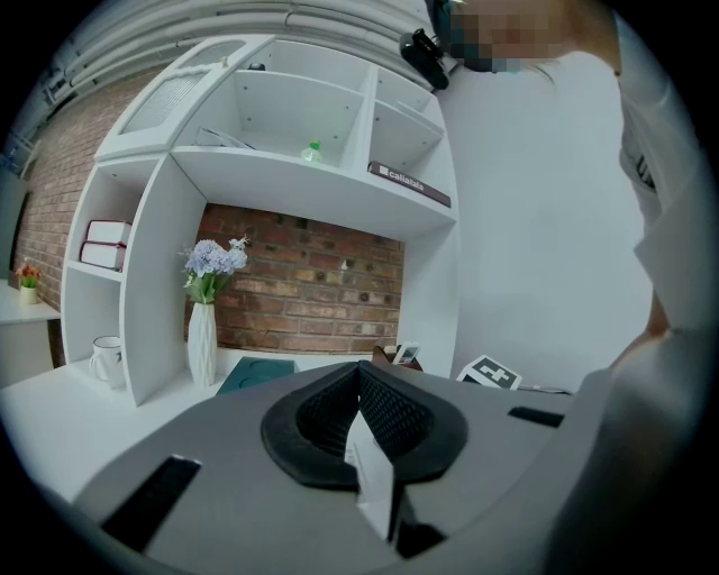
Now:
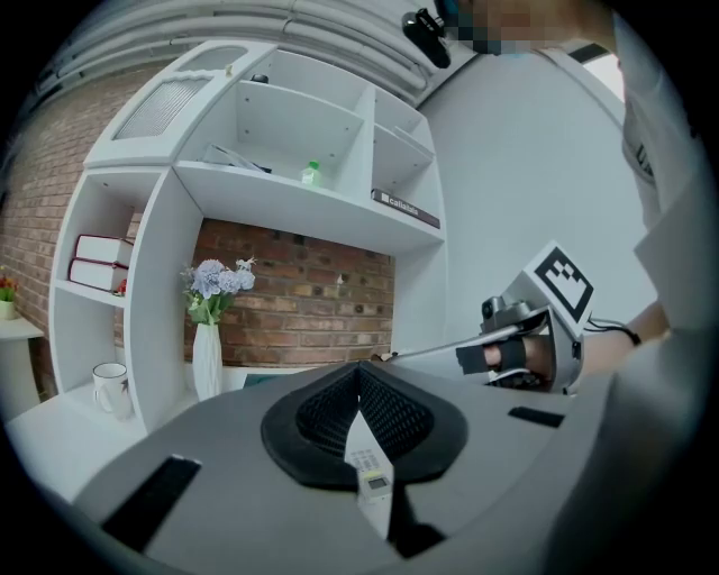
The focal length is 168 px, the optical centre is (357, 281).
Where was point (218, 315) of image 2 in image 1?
[212, 294]
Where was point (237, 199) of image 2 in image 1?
[233, 180]
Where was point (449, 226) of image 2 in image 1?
[463, 208]
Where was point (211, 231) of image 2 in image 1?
[216, 217]
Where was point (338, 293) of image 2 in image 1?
[342, 279]
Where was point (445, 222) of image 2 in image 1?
[457, 202]
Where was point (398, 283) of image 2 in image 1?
[407, 270]
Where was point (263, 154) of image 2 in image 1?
[263, 139]
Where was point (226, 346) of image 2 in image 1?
[225, 328]
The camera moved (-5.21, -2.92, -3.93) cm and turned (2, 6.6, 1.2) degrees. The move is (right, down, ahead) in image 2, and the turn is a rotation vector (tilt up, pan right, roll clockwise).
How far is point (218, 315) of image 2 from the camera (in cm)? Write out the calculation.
Same point in image 1: (212, 294)
Lens distortion: too large to triangulate
Depth by eye ~ 32.2 cm
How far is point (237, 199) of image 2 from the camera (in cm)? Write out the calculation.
Same point in image 1: (233, 180)
Lens distortion: too large to triangulate
Depth by eye ~ 31.9 cm
